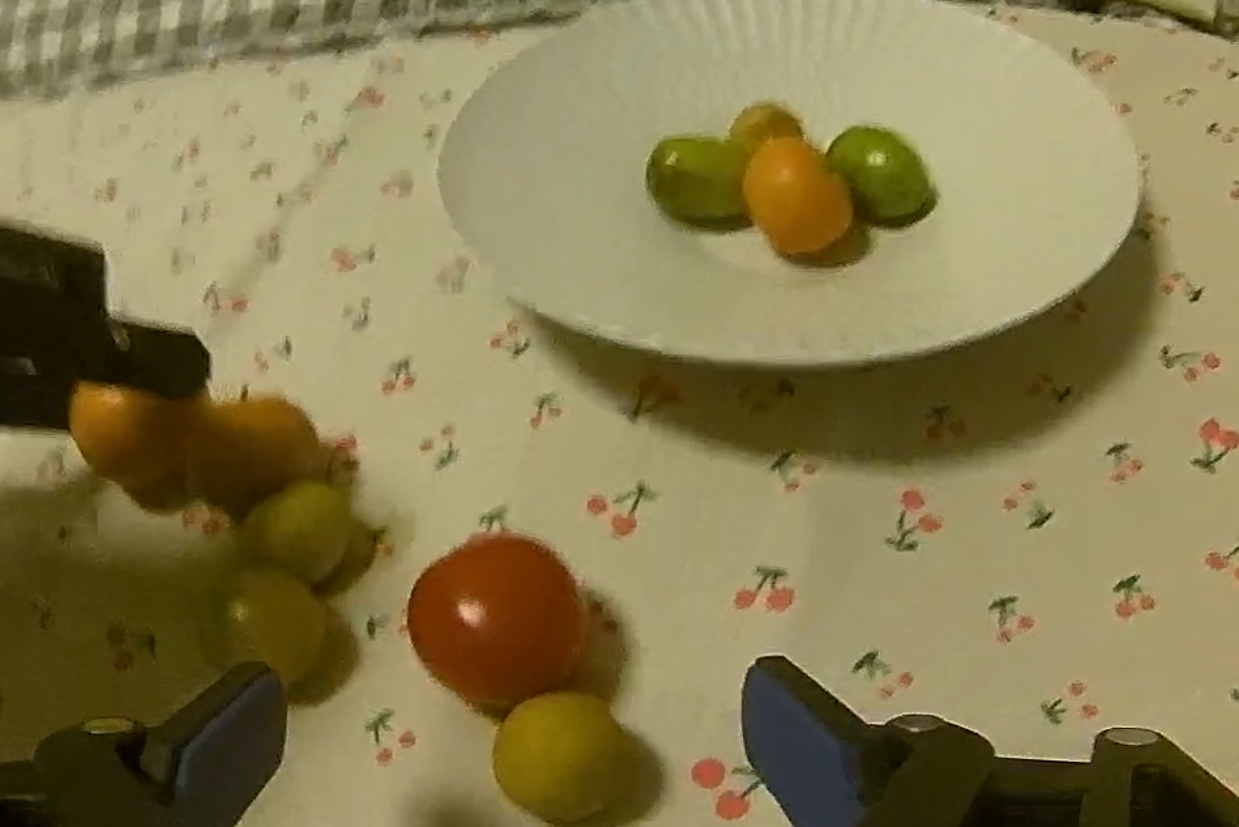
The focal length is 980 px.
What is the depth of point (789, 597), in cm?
20.9
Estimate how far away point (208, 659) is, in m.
0.222
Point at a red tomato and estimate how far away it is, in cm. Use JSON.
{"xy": [498, 616], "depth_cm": 19.1}
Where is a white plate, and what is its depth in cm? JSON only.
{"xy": [1013, 269], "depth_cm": 22.9}
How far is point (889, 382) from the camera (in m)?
0.246
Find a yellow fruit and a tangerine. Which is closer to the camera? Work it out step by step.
Yellow fruit: at (558, 754), depth ≈ 17.5 cm
Tangerine: at (129, 439), depth ≈ 23.1 cm
Depths: 17.5 < 23.1
Closer: yellow fruit
